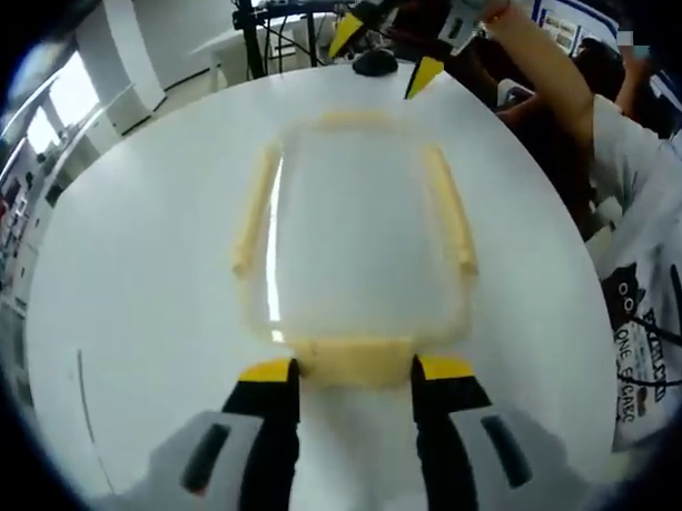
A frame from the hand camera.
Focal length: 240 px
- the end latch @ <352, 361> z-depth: 11.9 cm.
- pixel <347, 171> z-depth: 18.1 cm.
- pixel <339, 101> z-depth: 24.1 cm.
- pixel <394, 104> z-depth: 23.2 cm.
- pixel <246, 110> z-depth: 25.4 cm.
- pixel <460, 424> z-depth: 5.3 cm.
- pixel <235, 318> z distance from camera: 13.3 cm.
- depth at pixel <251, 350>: 12.4 cm.
